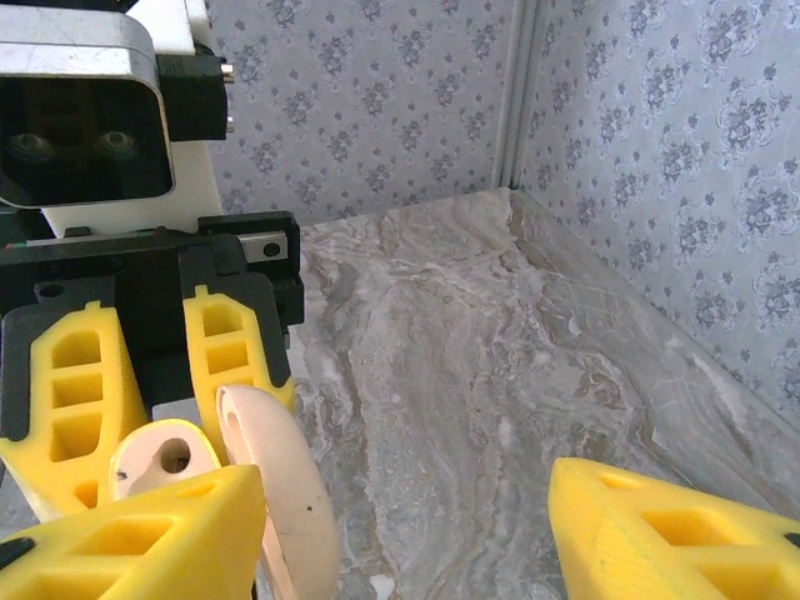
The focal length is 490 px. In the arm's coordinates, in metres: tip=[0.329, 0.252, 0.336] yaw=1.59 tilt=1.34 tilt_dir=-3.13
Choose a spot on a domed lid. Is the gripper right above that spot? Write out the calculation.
Domed lid: pixel (281, 488)
Where the gripper would land: below the image
Gap right in the image ≈ -0.025 m
Gap up in the image ≈ 0.000 m
Image right, in the arm's axes = (cos(yaw), sin(yaw)) = (cos(1.59), sin(1.59)) = (-0.019, 1.000)
Image up, in the arm's axes = (-sin(yaw), cos(yaw)) = (-1.000, -0.019)
Move = gap right × image right + gap up × image up = -0.025 × (-0.019, 1.000) + 0.000 × (-1.000, -0.019) = (0.000, -0.025) m
Target = tip + move = (0.329, 0.252) + (0.000, -0.025) = (0.329, 0.227) m
Distance to move = √(0.000² + (-0.025)²) = 0.025 m
Lined up (within 0.02 m)? 0.025 ≥ 0.02, so no
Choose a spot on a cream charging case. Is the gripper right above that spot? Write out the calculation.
Cream charging case: pixel (163, 456)
Where the gripper would land: below the image
Gap right in the image ≈ -0.052 m
Gap up in the image ≈ 0.009 m
Image right, in the arm's axes = (cos(yaw), sin(yaw)) = (cos(1.59), sin(1.59)) = (-0.019, 1.000)
Image up, in the arm's axes = (-sin(yaw), cos(yaw)) = (-1.000, -0.019)
Move = gap right × image right + gap up × image up = -0.052 × (-0.019, 1.000) + 0.009 × (-1.000, -0.019) = (-0.008, -0.052) m
Target = tip + move = (0.329, 0.252) + (-0.008, -0.052) = (0.321, 0.200) m
Distance to move = √((-0.008)² + (-0.052)²) = 0.053 m
Lined up (within 0.02 m)? 0.053 ≥ 0.02, so no
